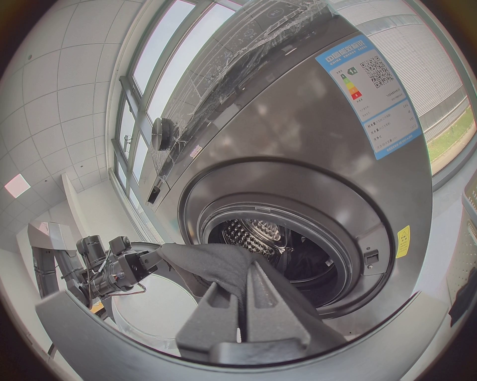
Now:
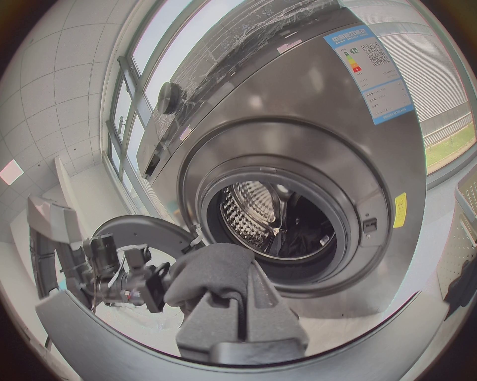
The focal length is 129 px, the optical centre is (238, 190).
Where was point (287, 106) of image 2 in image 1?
[278, 146]
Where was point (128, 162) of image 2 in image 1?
[134, 179]
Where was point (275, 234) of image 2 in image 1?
[281, 252]
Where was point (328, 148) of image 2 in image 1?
[324, 187]
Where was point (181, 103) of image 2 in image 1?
[173, 141]
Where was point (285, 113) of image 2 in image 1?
[277, 153]
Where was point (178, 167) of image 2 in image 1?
[177, 199]
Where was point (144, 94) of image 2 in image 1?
[147, 114]
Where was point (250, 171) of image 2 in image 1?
[245, 209]
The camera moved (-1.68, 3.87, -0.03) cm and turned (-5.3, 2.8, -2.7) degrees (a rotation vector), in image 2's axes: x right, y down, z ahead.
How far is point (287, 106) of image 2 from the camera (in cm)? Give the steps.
Same point in image 1: (278, 146)
Lens distortion: too large to triangulate
Estimated depth ≈ 12.4 cm
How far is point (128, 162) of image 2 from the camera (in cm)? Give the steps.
Same point in image 1: (134, 179)
Lens distortion: too large to triangulate
Estimated depth ≈ 202.3 cm
